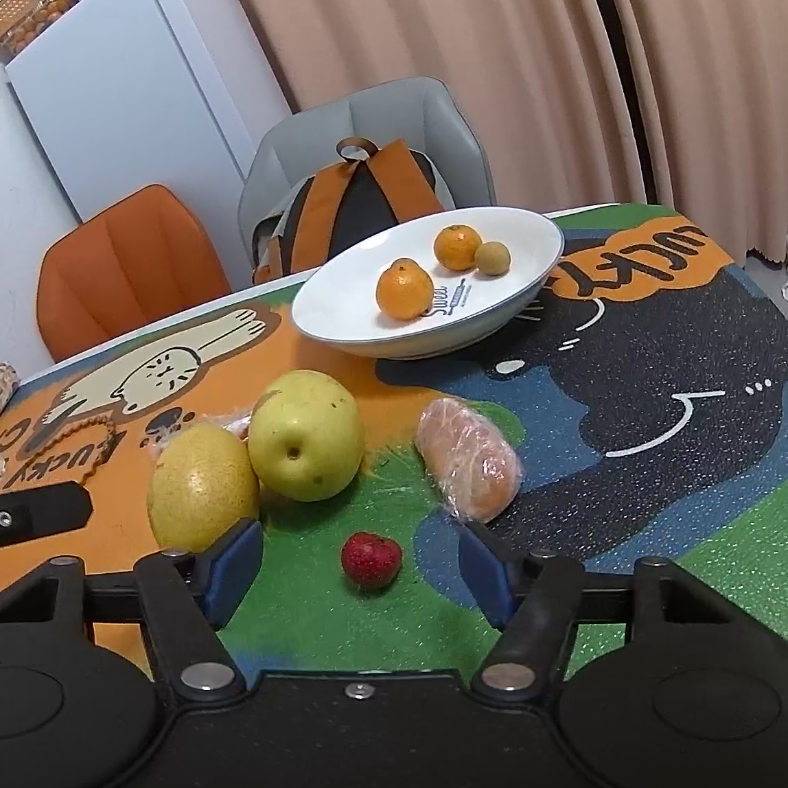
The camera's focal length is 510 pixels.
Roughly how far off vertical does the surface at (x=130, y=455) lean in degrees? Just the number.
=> 90
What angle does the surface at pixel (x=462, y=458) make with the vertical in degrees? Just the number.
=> 68
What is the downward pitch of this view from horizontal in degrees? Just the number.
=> 35
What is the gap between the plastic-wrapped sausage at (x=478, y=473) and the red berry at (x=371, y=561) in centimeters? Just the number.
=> 2.9
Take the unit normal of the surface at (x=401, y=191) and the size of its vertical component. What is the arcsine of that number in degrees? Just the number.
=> 49
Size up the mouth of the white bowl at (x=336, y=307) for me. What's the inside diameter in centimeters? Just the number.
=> 19.3
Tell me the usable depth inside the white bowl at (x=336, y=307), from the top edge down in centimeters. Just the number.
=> 3.5
